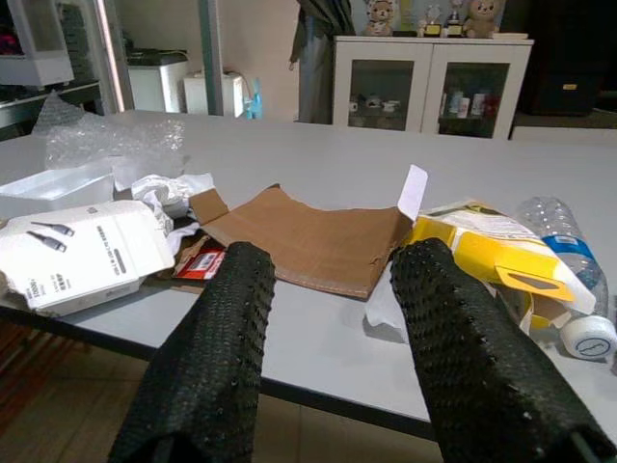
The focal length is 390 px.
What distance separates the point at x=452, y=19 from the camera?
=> The estimated depth of the point at x=452, y=19 from the camera is 155 cm.
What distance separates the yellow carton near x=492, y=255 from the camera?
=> The estimated depth of the yellow carton near x=492, y=255 from the camera is 24 cm.
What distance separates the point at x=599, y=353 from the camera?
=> The estimated depth of the point at x=599, y=353 from the camera is 24 cm.
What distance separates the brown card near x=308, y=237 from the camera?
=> The estimated depth of the brown card near x=308, y=237 from the camera is 39 cm.
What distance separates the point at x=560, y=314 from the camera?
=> The estimated depth of the point at x=560, y=314 from the camera is 24 cm.
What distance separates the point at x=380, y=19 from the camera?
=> The estimated depth of the point at x=380, y=19 from the camera is 152 cm.
